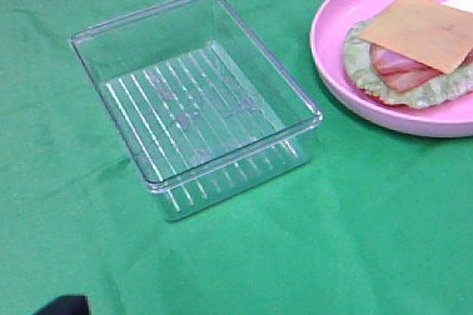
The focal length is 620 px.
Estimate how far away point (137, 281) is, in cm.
40.8
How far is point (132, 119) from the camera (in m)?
0.507
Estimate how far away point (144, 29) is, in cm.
53.0
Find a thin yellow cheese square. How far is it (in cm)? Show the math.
Position in the image: (423, 30)
Edge pixels: (383, 11), (472, 48)
Apparent size = √((472 - 383)² + (48 - 11)²) = 96 px
Physical size ≈ 8.0 cm
Depth = focal length · physical size / apparent size = 620 · 8.0 / 96 = 51.7 cm
